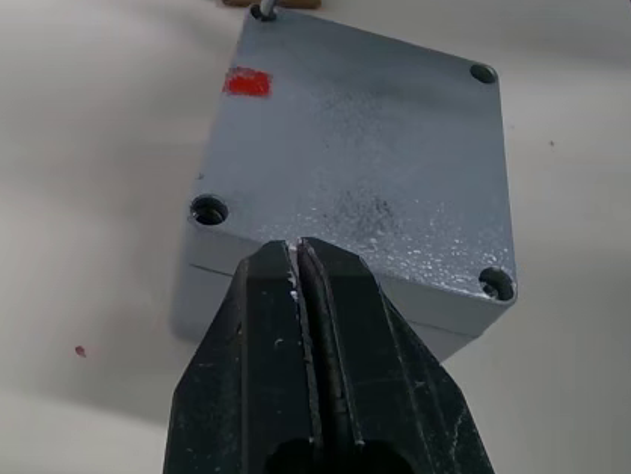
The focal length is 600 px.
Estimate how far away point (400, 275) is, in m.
0.116
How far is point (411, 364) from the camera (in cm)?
6.4
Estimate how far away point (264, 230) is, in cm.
11.8
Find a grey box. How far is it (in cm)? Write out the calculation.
Position in the image: (355, 138)
Edges: (200, 171), (507, 196)
Size in pixels = sqrt((507 - 200)^2 + (196 - 171)^2) = 308 px
Actual size ≈ 7.0 cm
Depth = focal length * actual size / size in pixels = 600 * 7.0 / 308 = 13.6 cm
